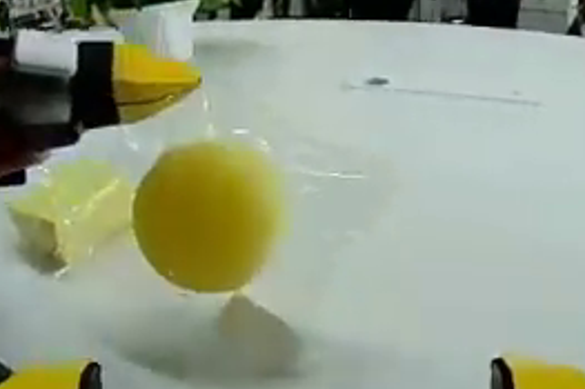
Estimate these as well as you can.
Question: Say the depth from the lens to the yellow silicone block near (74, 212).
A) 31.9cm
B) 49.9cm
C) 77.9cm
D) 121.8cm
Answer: A

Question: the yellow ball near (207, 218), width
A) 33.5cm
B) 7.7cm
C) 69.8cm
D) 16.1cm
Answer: B

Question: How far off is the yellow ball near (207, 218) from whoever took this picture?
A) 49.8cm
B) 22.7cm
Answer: B

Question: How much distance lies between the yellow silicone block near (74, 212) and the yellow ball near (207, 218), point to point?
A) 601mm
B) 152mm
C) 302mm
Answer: B

